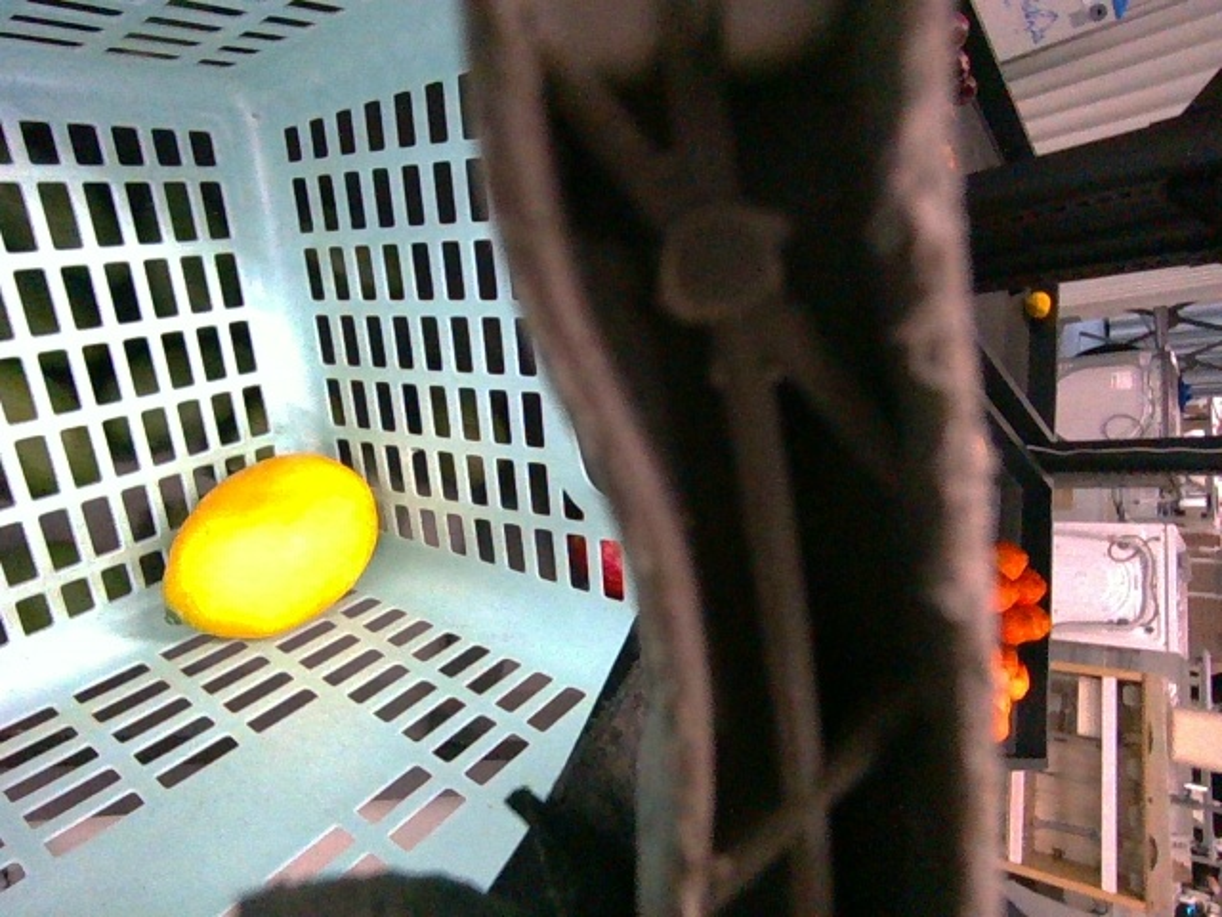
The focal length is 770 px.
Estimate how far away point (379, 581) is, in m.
0.333
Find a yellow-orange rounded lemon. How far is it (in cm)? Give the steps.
Location: (272, 543)
Edges: (179, 619), (361, 477)
Size in pixels = √((361 − 179)² + (619 − 477)²) = 231 px
Actual size ≈ 8.9 cm
Distance = focal length × actual size ÷ size in pixels = 770 × 8.9 ÷ 231 = 29.7 cm
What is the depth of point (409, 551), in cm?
34.2
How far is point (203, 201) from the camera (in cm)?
29.6
